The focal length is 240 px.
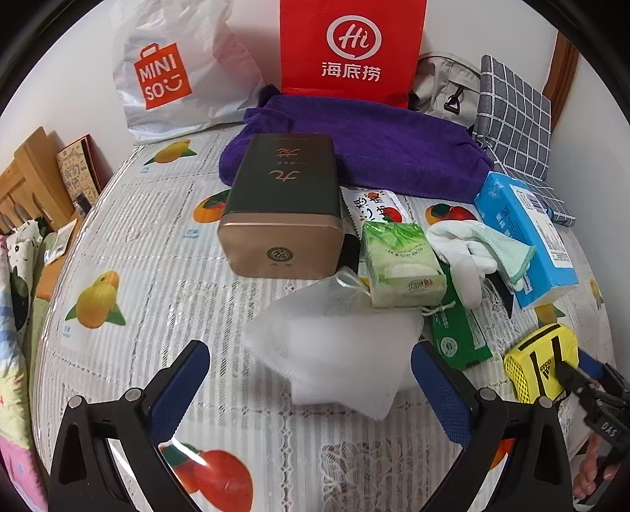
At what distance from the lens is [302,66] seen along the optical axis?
0.281 metres

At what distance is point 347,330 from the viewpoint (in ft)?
0.545

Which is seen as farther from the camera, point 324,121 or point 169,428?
point 324,121

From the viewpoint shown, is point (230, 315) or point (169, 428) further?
point (230, 315)

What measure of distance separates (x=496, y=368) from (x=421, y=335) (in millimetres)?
85

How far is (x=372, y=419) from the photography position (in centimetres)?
13.8

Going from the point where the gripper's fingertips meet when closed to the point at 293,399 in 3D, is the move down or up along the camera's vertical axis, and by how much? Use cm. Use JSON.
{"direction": "down", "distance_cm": 4.7}

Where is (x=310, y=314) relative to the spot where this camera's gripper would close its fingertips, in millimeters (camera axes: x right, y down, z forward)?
(0, -5, 44)

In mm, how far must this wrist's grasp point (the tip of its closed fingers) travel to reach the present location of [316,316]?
43

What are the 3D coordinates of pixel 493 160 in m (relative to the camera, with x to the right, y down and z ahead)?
(0.303, -0.188, 0.284)

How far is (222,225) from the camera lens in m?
0.140

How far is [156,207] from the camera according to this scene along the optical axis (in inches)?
8.99

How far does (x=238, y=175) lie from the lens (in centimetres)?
16.3

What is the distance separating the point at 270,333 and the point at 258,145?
0.154 m

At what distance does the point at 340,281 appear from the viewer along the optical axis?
0.609ft

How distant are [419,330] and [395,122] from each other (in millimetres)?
357

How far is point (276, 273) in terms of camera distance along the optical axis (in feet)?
0.596

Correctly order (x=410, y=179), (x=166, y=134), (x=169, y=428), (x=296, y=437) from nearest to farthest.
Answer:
(x=169, y=428) → (x=296, y=437) → (x=410, y=179) → (x=166, y=134)

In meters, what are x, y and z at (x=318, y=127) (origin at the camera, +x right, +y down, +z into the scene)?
(0.012, -0.223, 0.320)

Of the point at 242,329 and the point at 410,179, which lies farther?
the point at 410,179

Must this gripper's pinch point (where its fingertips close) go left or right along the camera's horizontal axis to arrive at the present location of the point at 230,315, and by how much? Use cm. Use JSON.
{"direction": "left", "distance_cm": 6.0}

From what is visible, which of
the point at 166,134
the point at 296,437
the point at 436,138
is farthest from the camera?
the point at 436,138

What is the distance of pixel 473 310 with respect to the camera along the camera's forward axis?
182 mm

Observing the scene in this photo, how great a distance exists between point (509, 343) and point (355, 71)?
42.6cm

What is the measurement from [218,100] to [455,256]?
362mm

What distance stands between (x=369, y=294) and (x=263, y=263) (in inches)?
3.16

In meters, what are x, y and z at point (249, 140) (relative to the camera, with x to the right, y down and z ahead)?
(-0.067, -0.146, 0.229)
